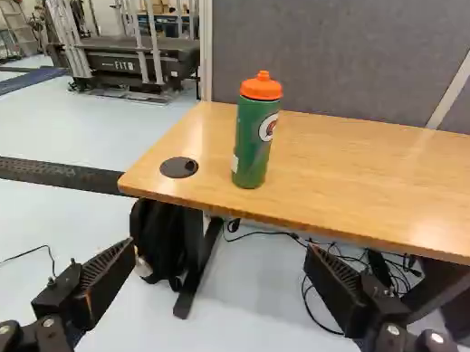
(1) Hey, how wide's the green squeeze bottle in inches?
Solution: 2.6 inches
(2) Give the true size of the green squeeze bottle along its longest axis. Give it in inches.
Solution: 8.3 inches
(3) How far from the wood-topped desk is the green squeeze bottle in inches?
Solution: 12.3 inches
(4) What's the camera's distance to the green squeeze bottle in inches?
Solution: 15.4 inches
